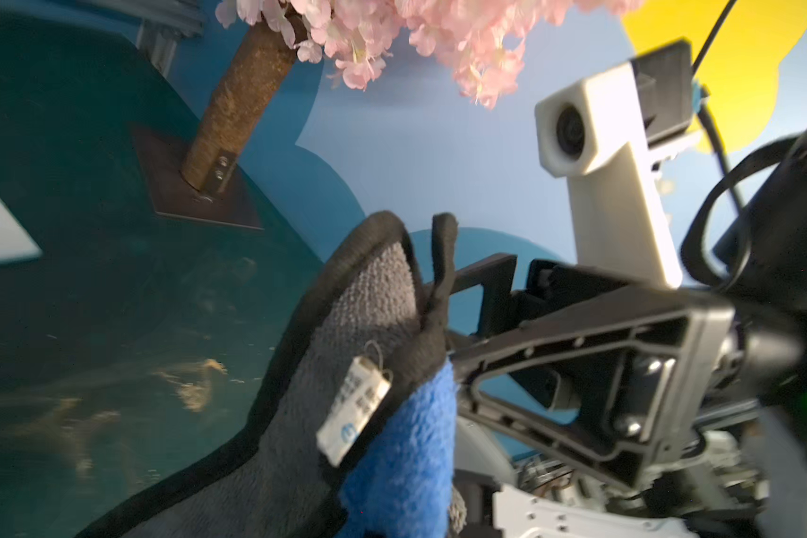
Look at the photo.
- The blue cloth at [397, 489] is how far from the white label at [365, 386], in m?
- 0.021 metres
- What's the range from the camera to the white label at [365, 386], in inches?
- 2.9 inches
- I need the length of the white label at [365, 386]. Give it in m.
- 0.025 metres
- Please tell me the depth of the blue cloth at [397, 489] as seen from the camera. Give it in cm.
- 6.8 centimetres
